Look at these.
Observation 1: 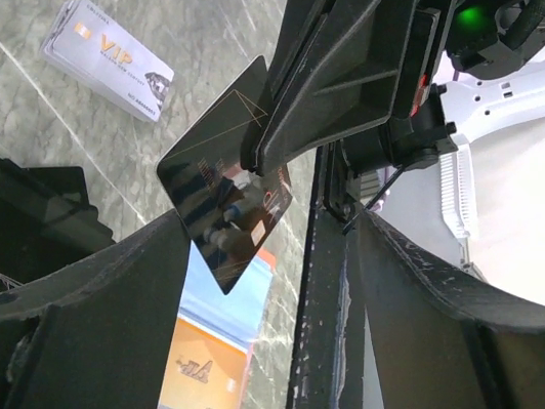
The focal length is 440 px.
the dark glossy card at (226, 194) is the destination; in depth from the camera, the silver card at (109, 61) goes closer
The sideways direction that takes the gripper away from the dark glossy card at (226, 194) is right.
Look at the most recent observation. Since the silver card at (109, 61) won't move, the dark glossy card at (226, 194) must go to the left in the image to meet it.
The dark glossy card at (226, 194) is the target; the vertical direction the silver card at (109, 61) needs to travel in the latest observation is down.
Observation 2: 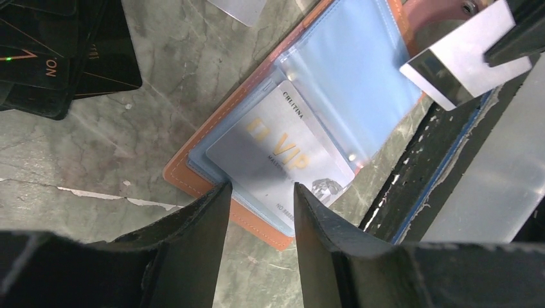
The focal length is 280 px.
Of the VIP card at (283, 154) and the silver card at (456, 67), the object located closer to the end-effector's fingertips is the VIP card.
